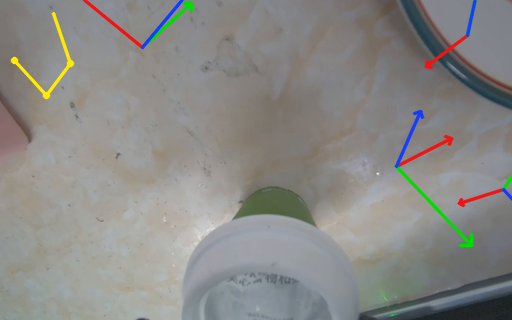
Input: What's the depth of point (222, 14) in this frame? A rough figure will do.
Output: 13 centimetres
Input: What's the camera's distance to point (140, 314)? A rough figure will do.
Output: 20 centimetres
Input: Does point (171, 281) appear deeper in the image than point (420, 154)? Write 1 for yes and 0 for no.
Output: 1
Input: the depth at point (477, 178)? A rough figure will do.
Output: 13 centimetres
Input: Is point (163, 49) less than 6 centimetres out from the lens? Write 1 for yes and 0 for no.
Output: 0
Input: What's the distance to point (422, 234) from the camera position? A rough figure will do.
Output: 15 centimetres
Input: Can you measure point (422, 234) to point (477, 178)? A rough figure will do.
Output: 4 centimetres
